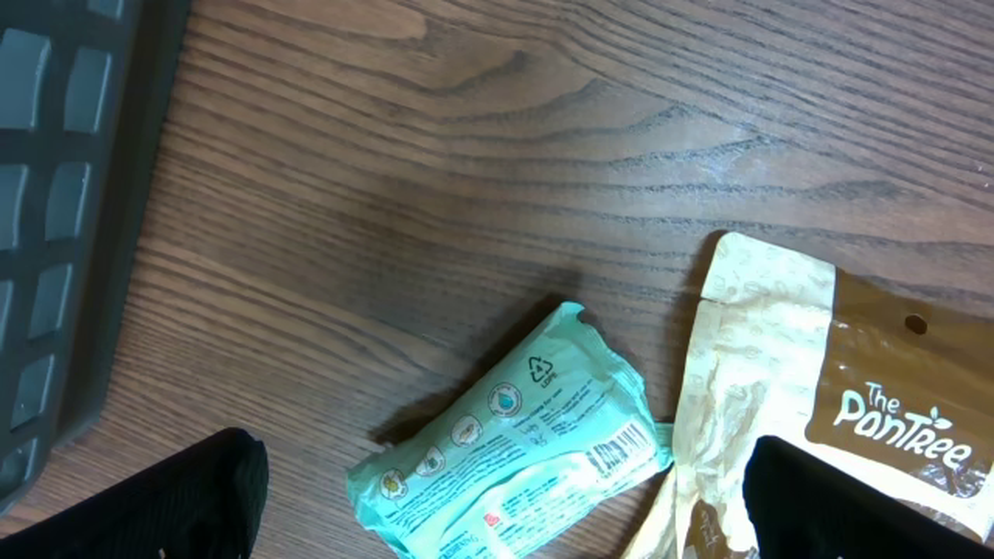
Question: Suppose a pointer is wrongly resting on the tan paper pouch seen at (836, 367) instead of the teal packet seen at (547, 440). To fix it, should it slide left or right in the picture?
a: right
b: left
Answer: b

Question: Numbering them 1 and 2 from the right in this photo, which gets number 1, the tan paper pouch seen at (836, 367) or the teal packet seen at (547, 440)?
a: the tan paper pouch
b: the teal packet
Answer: a

